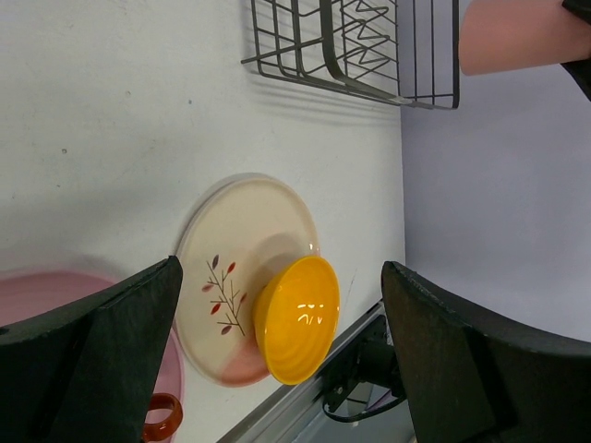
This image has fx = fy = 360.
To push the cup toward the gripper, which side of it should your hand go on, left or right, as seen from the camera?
left

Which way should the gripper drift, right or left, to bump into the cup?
left

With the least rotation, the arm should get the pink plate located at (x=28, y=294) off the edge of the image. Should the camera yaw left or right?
right

